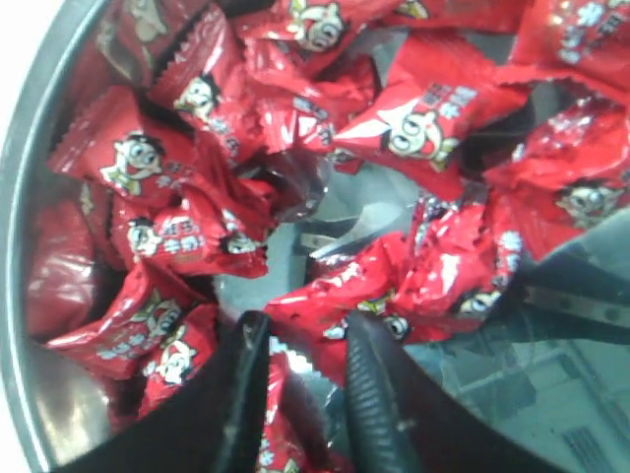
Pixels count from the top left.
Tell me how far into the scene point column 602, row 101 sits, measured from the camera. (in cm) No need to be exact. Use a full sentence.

Point column 602, row 101 lies at roughly 10 cm from the camera.

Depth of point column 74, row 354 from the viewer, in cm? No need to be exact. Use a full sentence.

The distance between the camera and point column 74, row 354 comes out to 13 cm.

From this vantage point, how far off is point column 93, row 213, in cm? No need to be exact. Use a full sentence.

Looking through the camera, point column 93, row 213 is about 14 cm away.

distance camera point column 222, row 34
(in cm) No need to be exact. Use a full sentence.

Point column 222, row 34 lies at roughly 11 cm from the camera.

